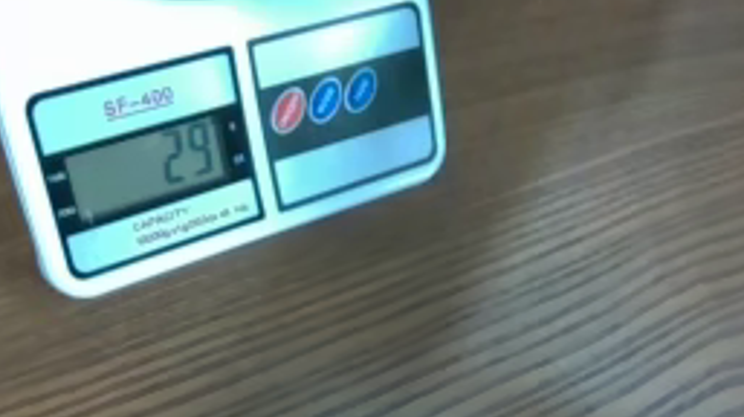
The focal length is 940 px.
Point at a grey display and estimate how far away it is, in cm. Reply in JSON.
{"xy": [128, 175], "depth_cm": 28.2}
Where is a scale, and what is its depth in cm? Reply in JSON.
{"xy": [218, 99], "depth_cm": 29.0}
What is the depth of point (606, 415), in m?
0.412
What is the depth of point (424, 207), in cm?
35.5
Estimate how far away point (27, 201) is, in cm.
27.0
